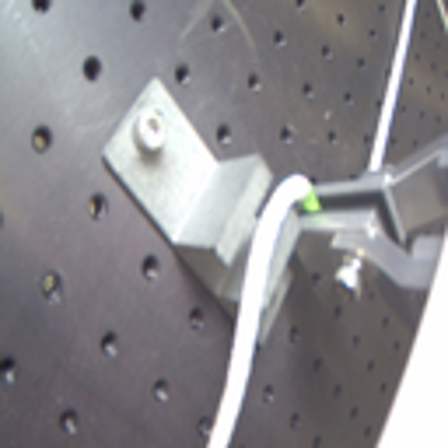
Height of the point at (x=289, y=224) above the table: 0.030 m
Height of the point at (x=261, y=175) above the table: 0.029 m
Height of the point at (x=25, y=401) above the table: 0.000 m
